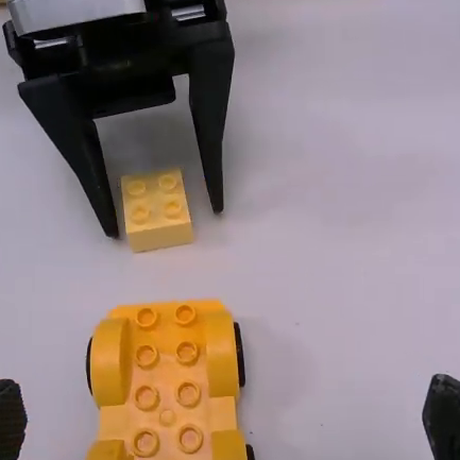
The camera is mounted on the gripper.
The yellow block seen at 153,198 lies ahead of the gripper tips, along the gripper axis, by 0.134 m.
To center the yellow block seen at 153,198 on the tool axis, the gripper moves 0.036 m left and 0.002 m up.
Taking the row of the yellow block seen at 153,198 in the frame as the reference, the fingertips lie below it.
